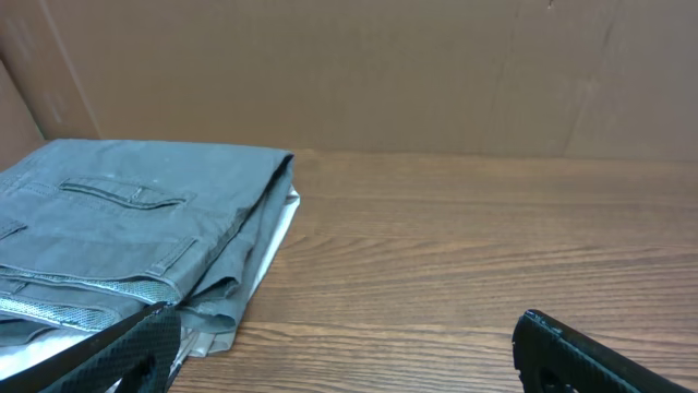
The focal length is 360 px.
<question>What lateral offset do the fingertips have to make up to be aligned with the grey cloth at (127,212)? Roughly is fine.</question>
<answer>20 cm to the left</answer>
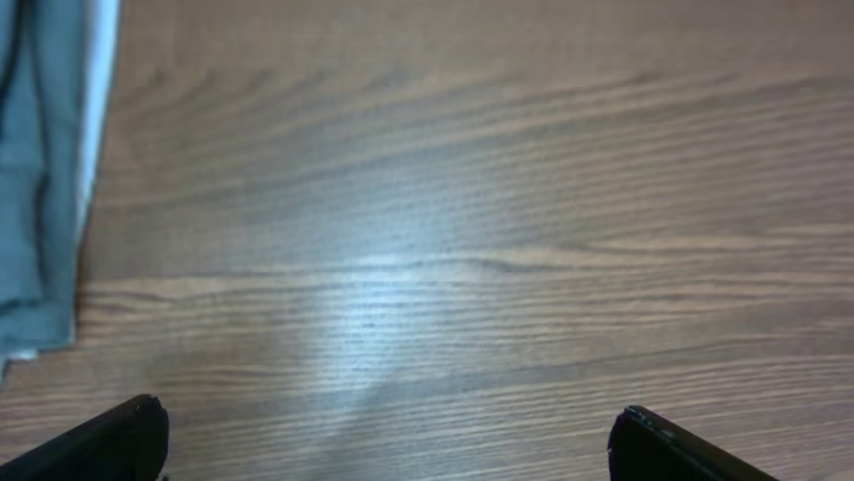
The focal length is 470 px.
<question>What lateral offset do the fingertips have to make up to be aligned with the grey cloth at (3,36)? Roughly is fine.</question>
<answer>16 cm to the left</answer>
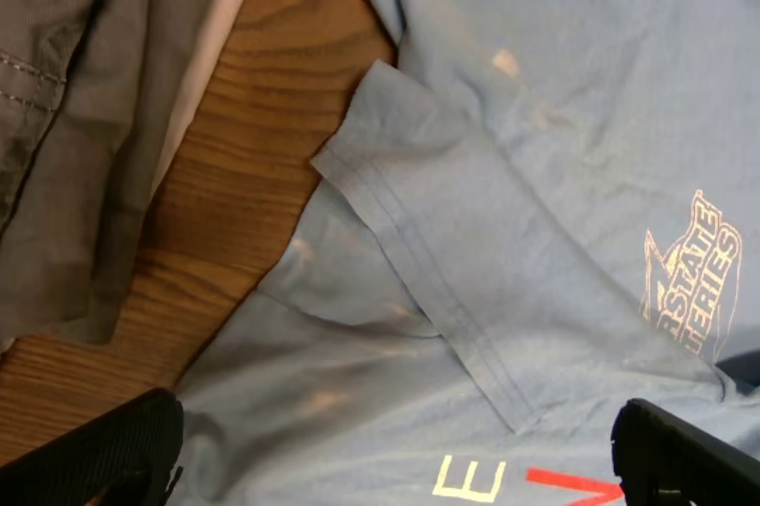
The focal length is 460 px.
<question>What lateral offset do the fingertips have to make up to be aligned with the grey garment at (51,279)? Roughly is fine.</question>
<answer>10 cm to the left</answer>
